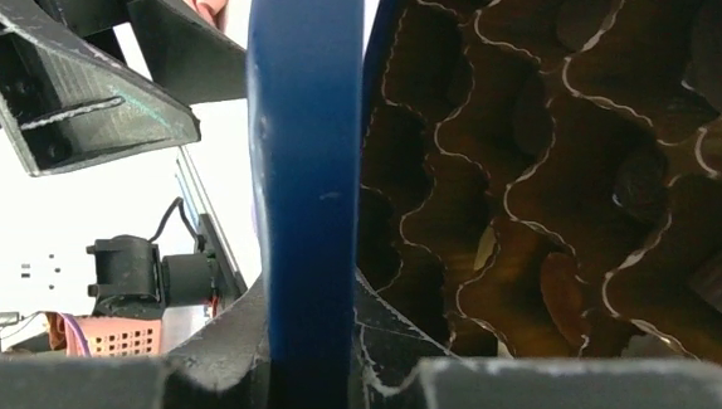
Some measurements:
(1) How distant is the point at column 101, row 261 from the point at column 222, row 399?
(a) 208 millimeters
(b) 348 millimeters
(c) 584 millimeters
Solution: (c)
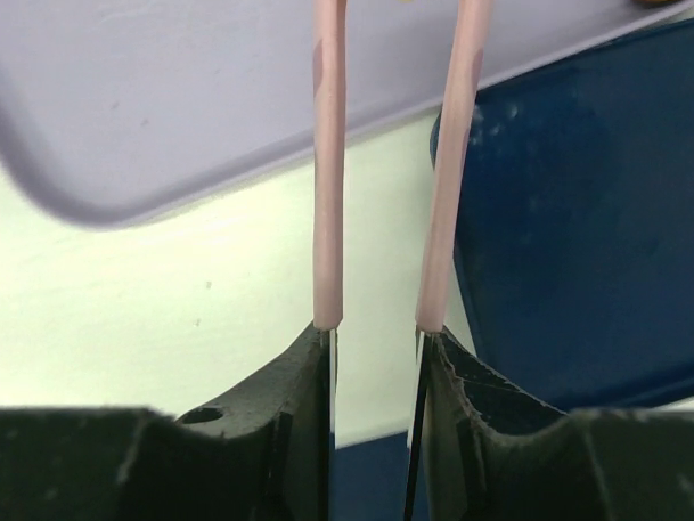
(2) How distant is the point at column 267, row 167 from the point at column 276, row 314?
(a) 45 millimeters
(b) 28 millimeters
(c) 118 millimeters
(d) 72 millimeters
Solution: (d)
